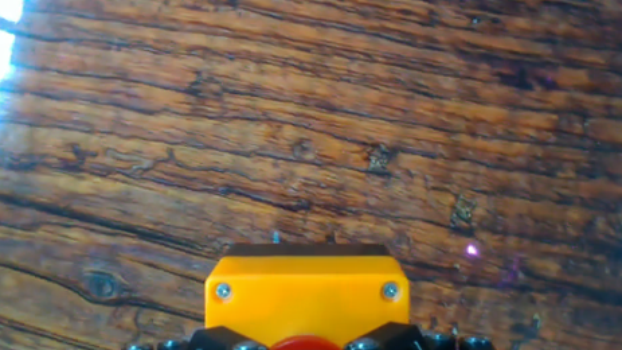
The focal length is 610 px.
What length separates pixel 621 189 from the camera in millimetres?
471

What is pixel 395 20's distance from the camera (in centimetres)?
46.8

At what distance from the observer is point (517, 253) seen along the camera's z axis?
1.553ft

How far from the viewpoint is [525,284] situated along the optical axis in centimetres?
47.4

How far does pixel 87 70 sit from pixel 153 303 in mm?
188

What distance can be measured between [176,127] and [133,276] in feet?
0.40

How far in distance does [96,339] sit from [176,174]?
0.14m

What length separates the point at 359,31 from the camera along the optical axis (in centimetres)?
46.8

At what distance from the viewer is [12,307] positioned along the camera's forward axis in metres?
0.48

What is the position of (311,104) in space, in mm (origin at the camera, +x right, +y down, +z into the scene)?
(0, -55, 471)

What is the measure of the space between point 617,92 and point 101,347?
0.45 m

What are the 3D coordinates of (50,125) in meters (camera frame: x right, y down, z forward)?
(-0.202, -0.038, 0.474)

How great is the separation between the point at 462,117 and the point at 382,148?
6.7 cm

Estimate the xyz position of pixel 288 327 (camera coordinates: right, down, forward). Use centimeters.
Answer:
(-0.7, 4.7, 18.9)

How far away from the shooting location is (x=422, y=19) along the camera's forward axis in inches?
18.41

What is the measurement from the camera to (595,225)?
472mm

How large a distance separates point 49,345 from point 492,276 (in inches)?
13.77

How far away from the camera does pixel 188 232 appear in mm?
476
